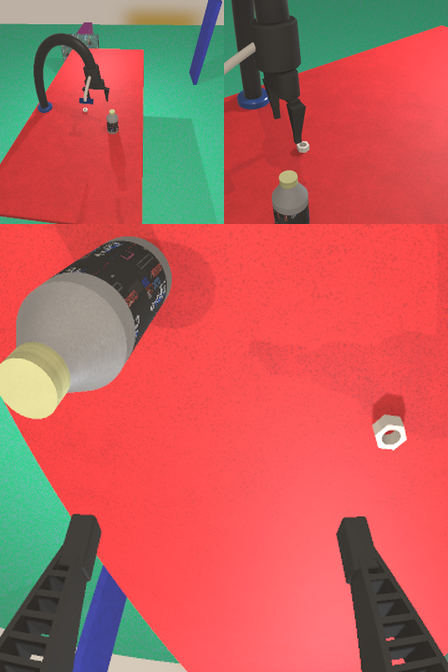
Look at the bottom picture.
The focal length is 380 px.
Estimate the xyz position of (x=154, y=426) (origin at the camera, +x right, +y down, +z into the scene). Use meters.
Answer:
(-0.061, -0.019, 0.331)

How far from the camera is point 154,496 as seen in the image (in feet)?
1.309

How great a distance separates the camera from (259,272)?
23.0 cm

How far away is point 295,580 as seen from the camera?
1.623 feet

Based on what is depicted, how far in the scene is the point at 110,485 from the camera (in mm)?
395

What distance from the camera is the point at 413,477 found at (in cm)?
34.1

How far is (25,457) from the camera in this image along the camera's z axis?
5.793ft

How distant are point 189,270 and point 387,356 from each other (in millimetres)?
156

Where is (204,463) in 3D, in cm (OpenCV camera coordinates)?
(-1.8, 1.5, 35.6)

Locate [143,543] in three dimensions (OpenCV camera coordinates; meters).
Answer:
(-0.102, 0.122, 0.467)

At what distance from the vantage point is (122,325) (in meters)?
0.161

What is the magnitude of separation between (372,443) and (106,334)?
24.9cm

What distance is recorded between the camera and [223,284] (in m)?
0.239

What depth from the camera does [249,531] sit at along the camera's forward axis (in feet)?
1.392
